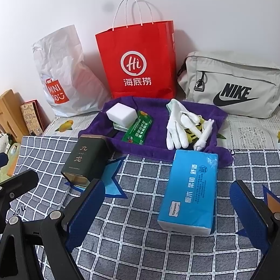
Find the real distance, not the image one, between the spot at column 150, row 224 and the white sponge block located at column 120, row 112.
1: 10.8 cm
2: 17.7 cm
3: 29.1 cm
3
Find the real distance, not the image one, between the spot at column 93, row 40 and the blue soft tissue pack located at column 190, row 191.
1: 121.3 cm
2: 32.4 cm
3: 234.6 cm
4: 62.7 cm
4
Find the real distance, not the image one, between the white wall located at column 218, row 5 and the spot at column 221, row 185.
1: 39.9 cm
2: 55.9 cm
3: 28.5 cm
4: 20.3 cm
2
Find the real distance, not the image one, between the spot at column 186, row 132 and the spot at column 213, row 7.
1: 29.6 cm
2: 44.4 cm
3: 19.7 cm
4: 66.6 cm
2
